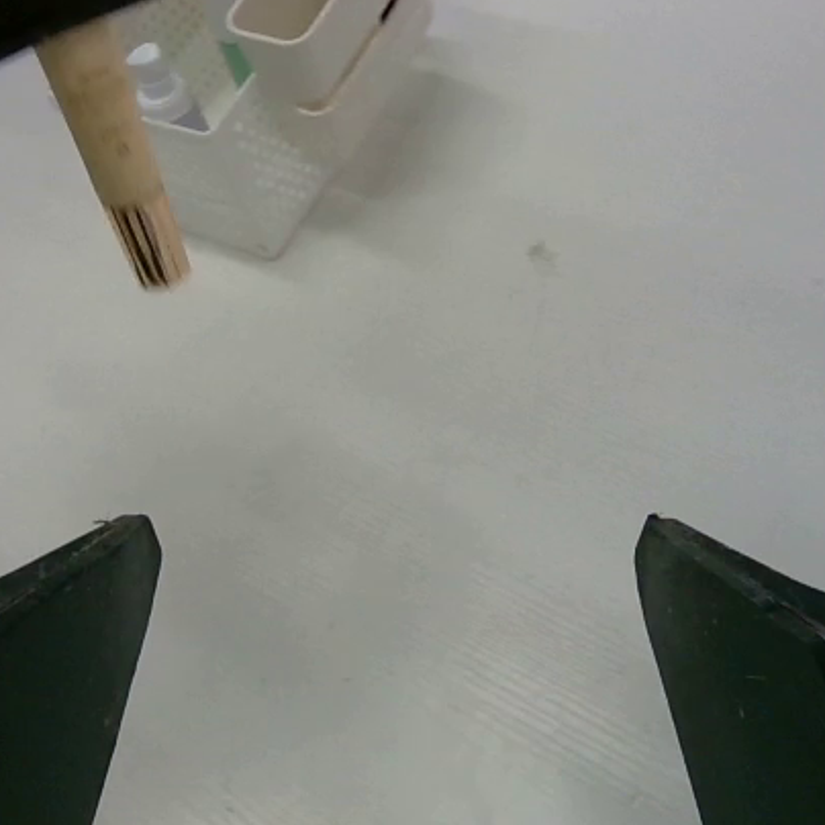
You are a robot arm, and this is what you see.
Query: In a straight line, how far is the tan tube seen at (82, 62) from the fingertips? Roughly is fine.
Result: 6 inches
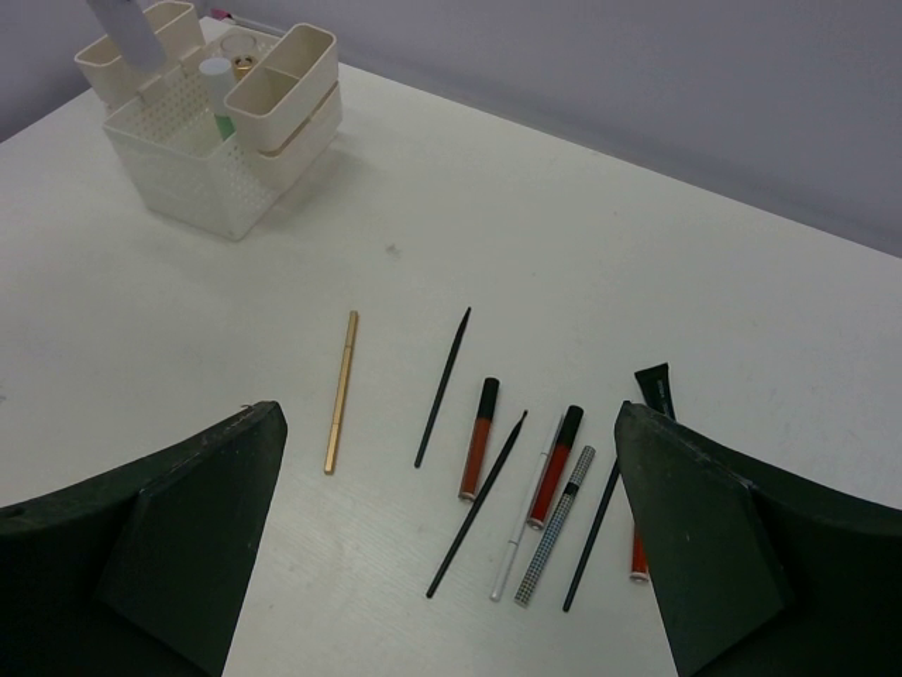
Query: In a straight line, how far is the gold pencil seen at (353, 320) from the fingertips? Roughly is fine.
Result: 14 inches
